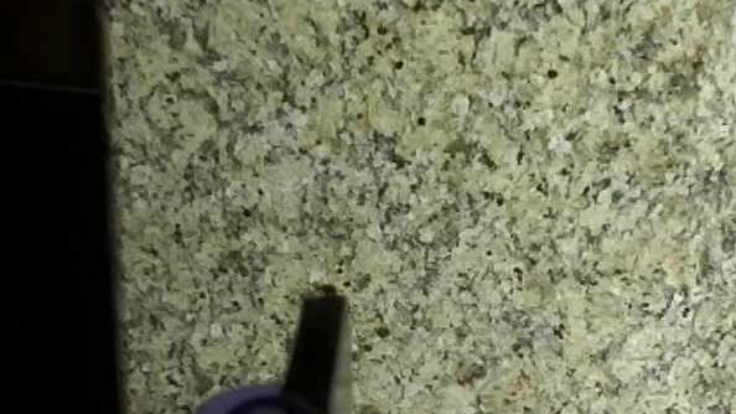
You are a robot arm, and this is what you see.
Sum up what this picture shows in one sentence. A close view of a speckled, granite-like countertop with a dark, narrow piece and a purple part reaching in from the bottom edge.
Tell me the distance from the camera to the counter at 501,107. (in cm) 49.0
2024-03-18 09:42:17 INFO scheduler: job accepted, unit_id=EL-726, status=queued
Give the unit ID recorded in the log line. EL-726
Let me know the depth of the spot at 652,270. (in cm) 51.8
I need the actual distance from the spot at 421,223 to the counter at 501,107, not the on-screen one. (in cm) 8.2
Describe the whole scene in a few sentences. A speckled stone surface in beige, grey and black fills most of the view, with nothing resting on it apart from what reaches in at the bottom. A dark strip runs down the left side, beyond the surface's edge. At the bottom, a dark, narrow piece with a rounded purple part at its base extends into view.
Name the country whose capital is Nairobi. Kenya
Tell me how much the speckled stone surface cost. Can't tell from a photo.
